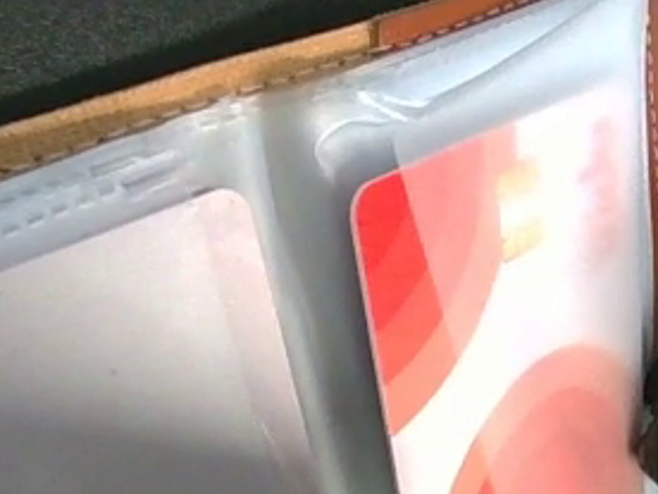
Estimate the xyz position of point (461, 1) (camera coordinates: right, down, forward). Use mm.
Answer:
(16, -30, 114)

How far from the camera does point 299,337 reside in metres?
0.096

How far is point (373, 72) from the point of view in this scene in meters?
0.098

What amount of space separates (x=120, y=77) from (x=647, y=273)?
0.082 meters

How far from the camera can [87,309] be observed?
84 mm

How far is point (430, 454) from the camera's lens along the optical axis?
0.105m

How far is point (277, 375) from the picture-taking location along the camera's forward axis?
0.095 m

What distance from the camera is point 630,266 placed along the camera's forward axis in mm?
130

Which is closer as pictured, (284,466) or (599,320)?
(284,466)

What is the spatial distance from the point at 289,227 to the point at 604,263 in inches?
2.05

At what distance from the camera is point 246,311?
0.303ft

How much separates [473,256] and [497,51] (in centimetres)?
2.4

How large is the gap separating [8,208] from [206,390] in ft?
0.080

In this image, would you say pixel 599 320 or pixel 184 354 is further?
pixel 599 320

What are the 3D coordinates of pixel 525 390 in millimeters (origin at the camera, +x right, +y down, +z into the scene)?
(25, 18, 116)

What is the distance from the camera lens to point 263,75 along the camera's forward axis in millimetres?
97

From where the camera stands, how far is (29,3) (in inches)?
3.33

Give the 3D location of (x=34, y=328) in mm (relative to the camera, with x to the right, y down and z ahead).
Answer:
(-25, 7, 83)

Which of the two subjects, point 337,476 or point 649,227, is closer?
point 337,476
